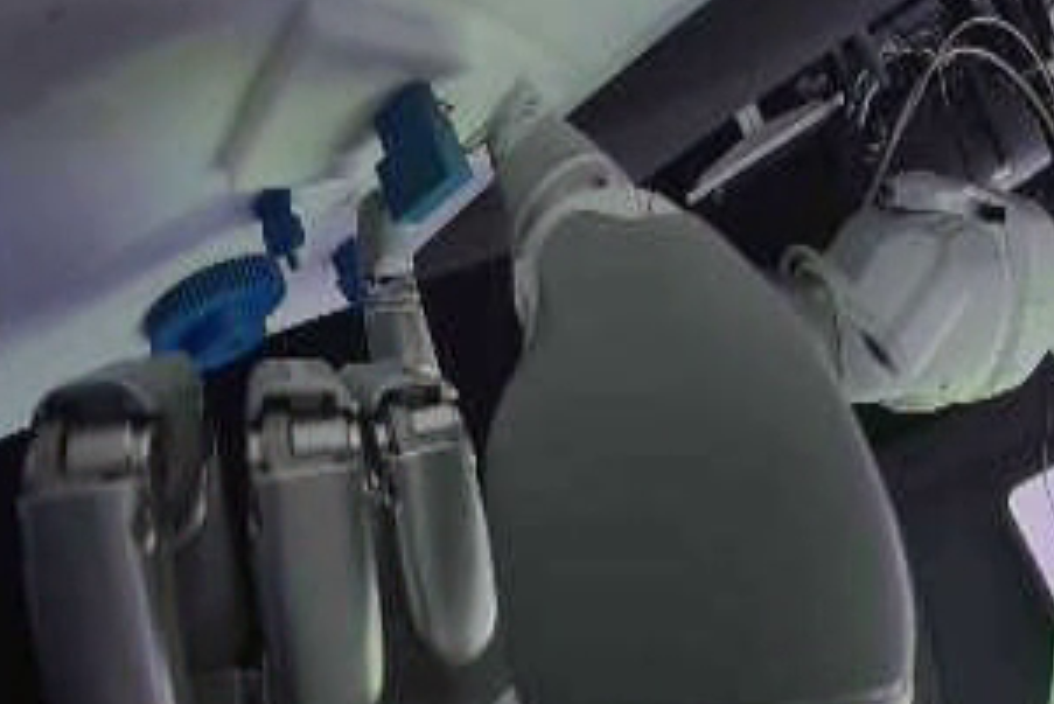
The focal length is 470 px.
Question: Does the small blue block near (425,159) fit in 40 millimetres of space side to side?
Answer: yes

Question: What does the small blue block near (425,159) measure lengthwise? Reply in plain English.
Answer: around 30 millimetres

